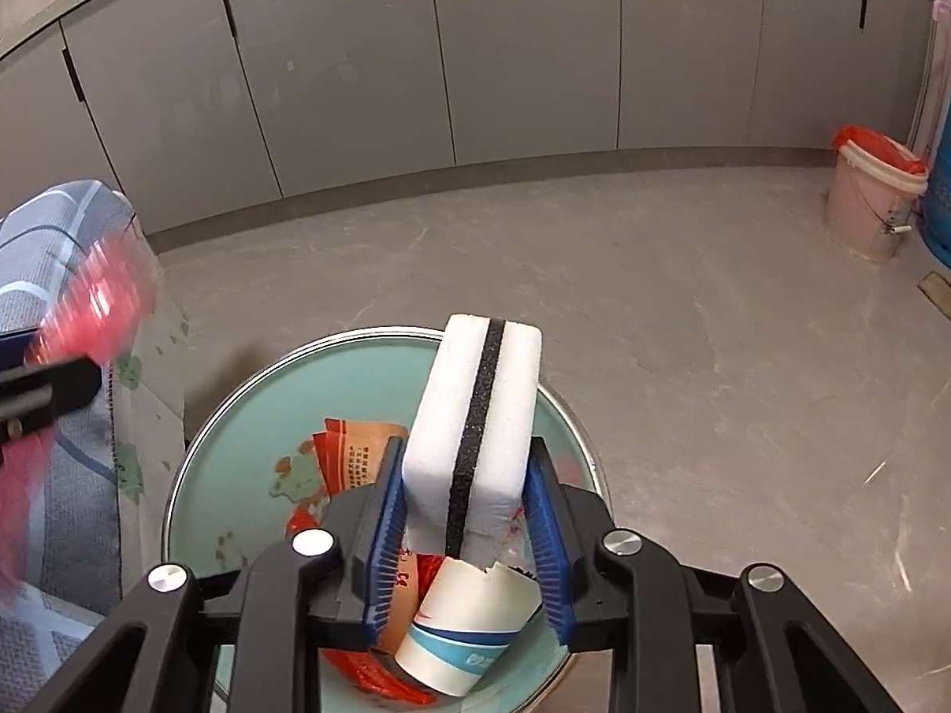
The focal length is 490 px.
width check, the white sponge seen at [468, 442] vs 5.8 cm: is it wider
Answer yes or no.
No
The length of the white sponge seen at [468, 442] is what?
Roughly 6.3 cm
